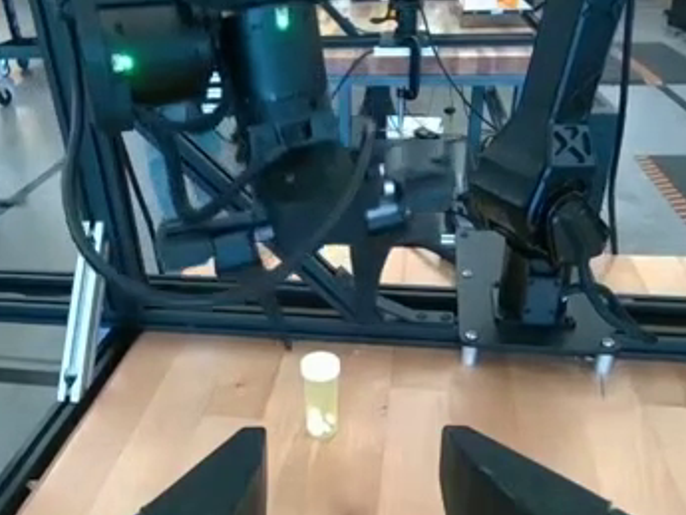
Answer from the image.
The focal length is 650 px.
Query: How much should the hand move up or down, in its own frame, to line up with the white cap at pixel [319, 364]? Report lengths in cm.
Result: 12 down
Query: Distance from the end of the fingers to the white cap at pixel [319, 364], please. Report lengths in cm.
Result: 35
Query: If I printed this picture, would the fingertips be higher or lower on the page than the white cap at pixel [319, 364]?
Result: lower
